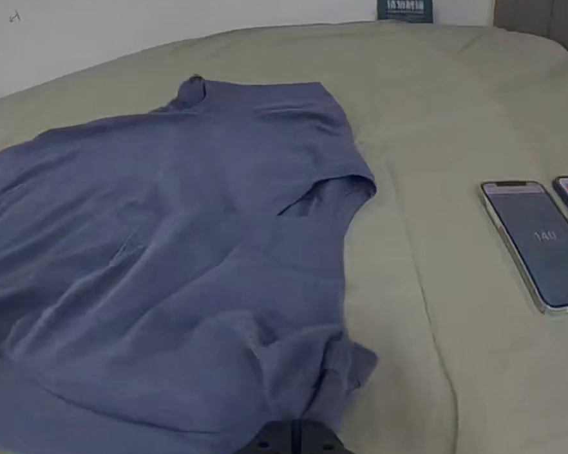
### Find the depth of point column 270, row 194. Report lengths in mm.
approximately 299 mm

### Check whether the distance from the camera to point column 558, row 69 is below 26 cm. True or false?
false

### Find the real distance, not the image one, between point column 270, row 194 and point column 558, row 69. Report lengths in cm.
approximately 58.3 cm

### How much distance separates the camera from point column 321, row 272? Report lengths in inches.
approximately 9.4 in

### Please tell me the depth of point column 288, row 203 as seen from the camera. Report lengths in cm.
approximately 29.1 cm

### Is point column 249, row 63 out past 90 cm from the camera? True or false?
false

